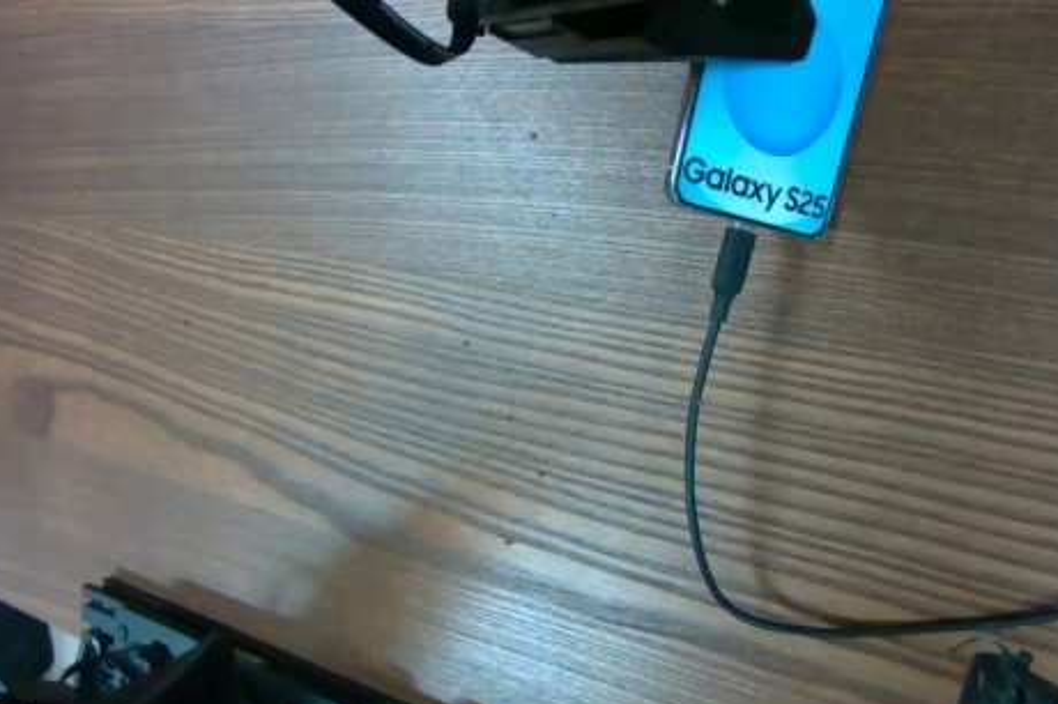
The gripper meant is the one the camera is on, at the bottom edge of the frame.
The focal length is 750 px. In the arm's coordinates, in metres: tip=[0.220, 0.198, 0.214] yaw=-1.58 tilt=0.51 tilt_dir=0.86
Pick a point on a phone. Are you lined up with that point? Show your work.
Phone: at (769, 111)
Spot straight below the gripper: (822, 444)
Error right in the image ≈ -0.020 m
Error up in the image ≈ 0.126 m
Image right, in the arm's axes = (cos(yaw), sin(yaw)) = (cos(-1.58), sin(-1.58)) = (-0.009, -1.000)
Image up, in the arm's axes = (-sin(yaw), cos(yaw)) = (1.000, -0.009)
Move = error right × image right + error up × image up = -0.020 × (-0.009, -1.000) + 0.126 × (1.000, -0.009) = (0.126, 0.019) m
Target = tip + move = (0.220, 0.198) + (0.126, 0.019) = (0.346, 0.217) m
Distance to move = √(0.126² + 0.019²) = 0.127 m
Lined up (within 0.02 m)? 0.127 ≥ 0.02, so no
